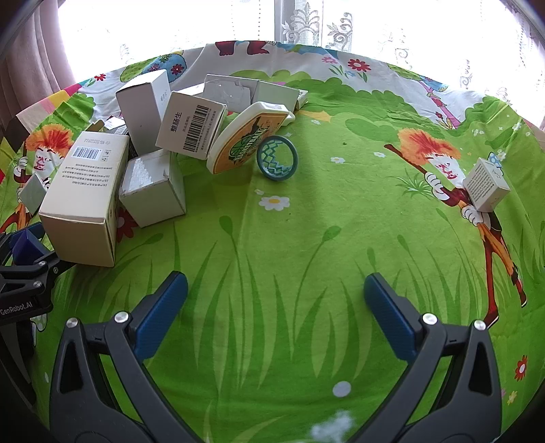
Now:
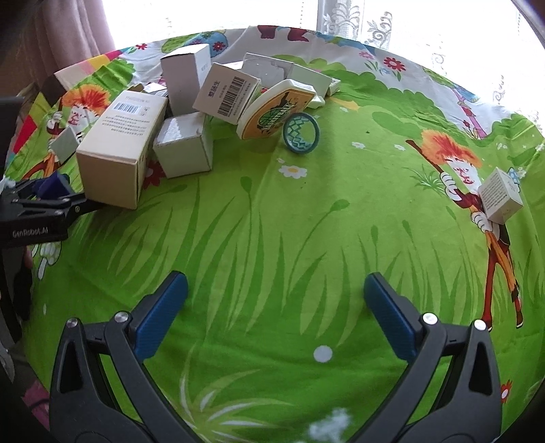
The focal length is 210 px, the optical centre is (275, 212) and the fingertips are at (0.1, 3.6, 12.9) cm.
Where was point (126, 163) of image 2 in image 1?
[93, 223]
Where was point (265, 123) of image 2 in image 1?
[237, 153]
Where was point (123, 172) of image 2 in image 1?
[92, 233]
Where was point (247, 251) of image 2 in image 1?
[242, 302]
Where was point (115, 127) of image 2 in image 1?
[76, 179]
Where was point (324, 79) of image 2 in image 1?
[291, 92]
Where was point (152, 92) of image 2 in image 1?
[113, 129]
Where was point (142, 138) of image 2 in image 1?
[106, 190]
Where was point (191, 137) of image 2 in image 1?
[158, 182]
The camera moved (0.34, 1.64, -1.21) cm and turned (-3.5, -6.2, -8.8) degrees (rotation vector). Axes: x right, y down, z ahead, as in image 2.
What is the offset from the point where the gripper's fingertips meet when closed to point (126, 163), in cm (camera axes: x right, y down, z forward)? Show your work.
Same point in image 1: (93, 223)
Lens distortion: too large to triangulate
Depth by eye ≈ 10.6 cm
Right of the camera ≈ -9.6 cm
Down from the camera ≈ -3.1 cm
Offset = (right, down, depth) − fingertips = (-9.6, -3.1, 10.6) − (0.1, 3.6, 12.9) = (-9.7, -6.7, -2.3) cm
Would closing now pinch that exact spot? no
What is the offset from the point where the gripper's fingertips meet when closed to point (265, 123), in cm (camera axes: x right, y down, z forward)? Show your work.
Same point in image 1: (237, 153)
Lens distortion: too large to triangulate
Depth by eye ≈ 15.4 cm
Right of the camera ≈ -0.8 cm
Down from the camera ≈ -6.9 cm
Offset = (right, down, depth) − fingertips = (-0.8, -6.9, 15.4) − (0.1, 3.6, 12.9) = (-0.9, -10.5, 2.5) cm
Would closing now pinch that exact spot? no
